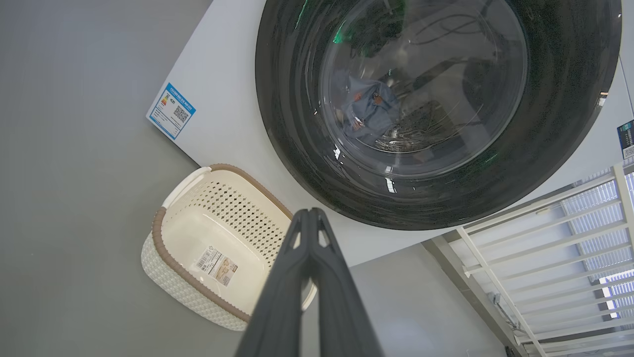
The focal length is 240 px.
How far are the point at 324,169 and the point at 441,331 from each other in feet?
3.62

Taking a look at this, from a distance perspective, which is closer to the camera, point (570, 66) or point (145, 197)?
point (570, 66)

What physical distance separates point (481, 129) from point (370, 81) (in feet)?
0.67

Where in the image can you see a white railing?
[544, 233]

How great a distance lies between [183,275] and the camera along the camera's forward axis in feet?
0.95

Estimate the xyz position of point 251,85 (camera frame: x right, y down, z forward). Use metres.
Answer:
(-0.107, -0.145, 0.401)

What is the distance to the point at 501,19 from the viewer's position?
0.30m

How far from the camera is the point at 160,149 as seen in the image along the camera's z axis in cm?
49.5

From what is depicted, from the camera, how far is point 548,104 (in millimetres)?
308

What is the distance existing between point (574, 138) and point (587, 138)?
0.05 m

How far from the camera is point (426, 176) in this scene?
1.374 feet

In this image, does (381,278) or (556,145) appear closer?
(556,145)

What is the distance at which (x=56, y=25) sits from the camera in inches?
17.14

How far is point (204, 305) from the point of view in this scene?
321 mm

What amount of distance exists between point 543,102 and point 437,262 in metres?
1.31

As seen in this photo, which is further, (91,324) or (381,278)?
(381,278)

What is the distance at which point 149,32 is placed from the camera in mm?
597

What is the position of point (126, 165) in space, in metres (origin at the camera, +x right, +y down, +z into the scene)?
(-0.342, -0.014, 0.429)
